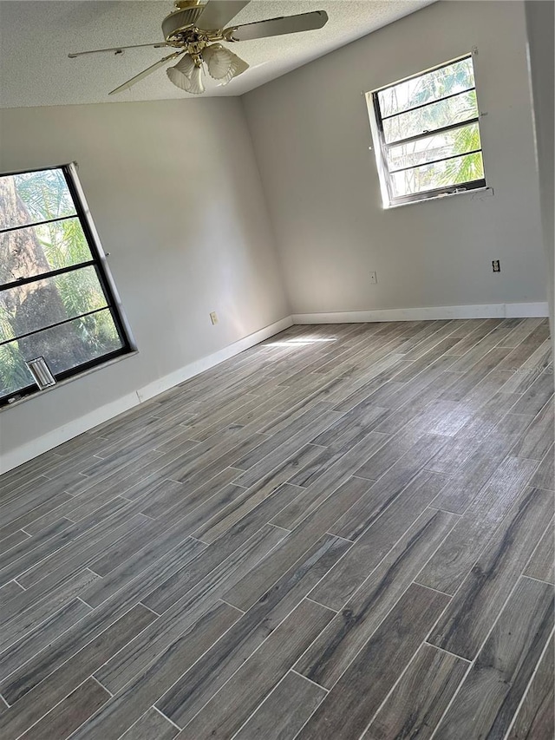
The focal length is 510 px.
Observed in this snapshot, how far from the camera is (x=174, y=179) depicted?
486 centimetres

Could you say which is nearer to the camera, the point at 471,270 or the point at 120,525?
the point at 120,525

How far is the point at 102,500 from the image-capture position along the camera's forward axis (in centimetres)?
302

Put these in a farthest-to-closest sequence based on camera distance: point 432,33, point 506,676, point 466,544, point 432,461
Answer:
point 432,33 → point 432,461 → point 466,544 → point 506,676

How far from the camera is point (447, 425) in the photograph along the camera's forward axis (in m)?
2.83

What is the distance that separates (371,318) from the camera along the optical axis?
530 centimetres

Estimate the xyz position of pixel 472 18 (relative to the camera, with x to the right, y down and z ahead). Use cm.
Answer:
(142, -257, 370)

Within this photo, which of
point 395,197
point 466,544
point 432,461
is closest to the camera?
point 466,544

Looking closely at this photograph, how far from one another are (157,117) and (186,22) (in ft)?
8.56

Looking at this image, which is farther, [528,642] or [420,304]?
[420,304]

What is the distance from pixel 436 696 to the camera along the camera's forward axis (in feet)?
4.62

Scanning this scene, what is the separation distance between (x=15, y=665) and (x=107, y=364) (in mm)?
2800

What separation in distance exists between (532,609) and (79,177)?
4.30 metres

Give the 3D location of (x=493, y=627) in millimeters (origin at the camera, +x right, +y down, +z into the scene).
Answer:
(669, 796, 1563)

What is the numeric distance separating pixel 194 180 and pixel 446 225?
8.04ft

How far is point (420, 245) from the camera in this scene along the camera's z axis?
466 cm

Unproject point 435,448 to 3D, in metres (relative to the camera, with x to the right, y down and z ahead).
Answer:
(0.82, 0.41, 2.63)

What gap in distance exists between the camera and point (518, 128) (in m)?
3.77

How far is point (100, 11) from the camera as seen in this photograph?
249 centimetres

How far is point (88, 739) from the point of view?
5.08 ft

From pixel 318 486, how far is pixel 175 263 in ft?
10.1

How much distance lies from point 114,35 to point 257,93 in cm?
267
